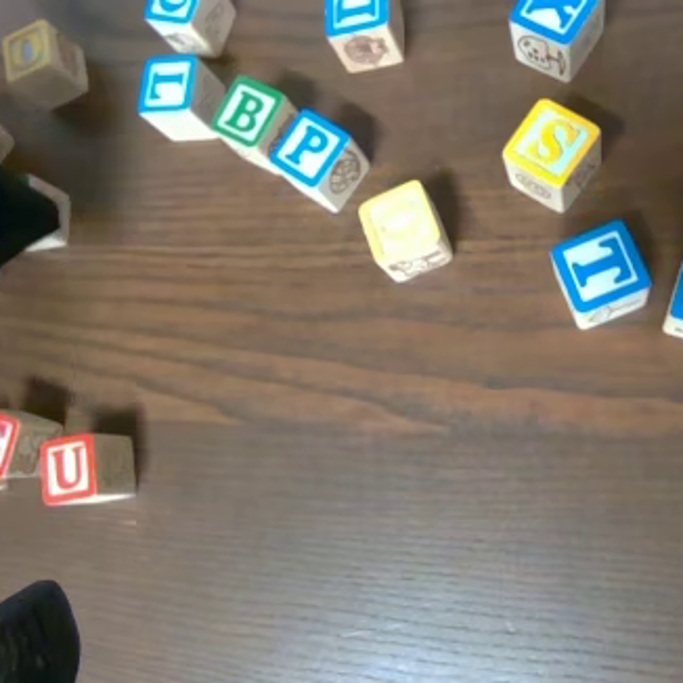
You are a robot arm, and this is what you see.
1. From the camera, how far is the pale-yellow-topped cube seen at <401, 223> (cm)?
Close to 29.0 centimeters.
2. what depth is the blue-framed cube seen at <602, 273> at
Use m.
Around 0.263 meters.
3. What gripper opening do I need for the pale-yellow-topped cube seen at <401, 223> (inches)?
1.2 inches, roughly.
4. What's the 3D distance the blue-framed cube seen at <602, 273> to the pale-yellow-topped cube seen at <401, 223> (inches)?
About 3.4 inches apart.
